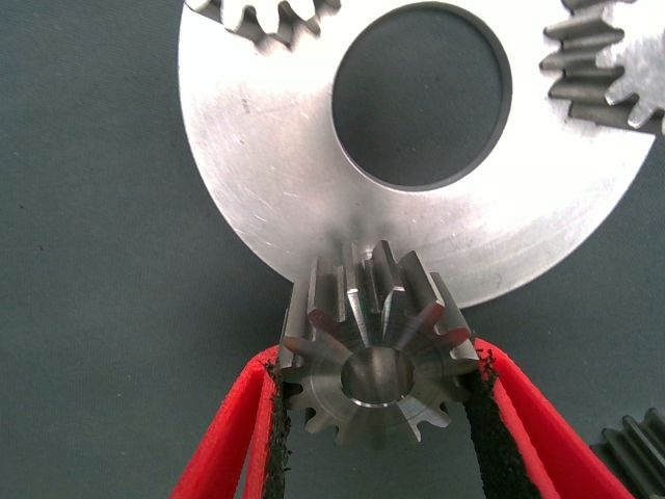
Input: distance from camera to point (23, 386), in inches? Use a full sentence.
Output: The image puts point (23, 386) at a depth of 6.3 in.
Input: Work out how much farther point (161, 412) lies from the camera than point (564, 458) does. I need it in inches. Use a full sentence.
Output: Point (161, 412) is farther from the camera than point (564, 458) by 4.0 in.
Input: Tell me if point (339, 64) is beyond 3 in from the camera. True or false?
Output: True
Input: Which is nearer in depth, point (21, 229) or point (127, 469)? Use a full sentence.
Output: Of point (127, 469) and point (21, 229), the one nearer the lens is point (21, 229).
Input: What depth would a depth sensor at the camera report for point (459, 46), in inches? Use a full sentence.
Output: The range from the camera to point (459, 46) is 4.4 in.
Input: Tell me how far it is between point (23, 386) and point (339, 64). I need it in inches. Use a full sentence.
Output: Between point (23, 386) and point (339, 64), the distance is 6.9 in.
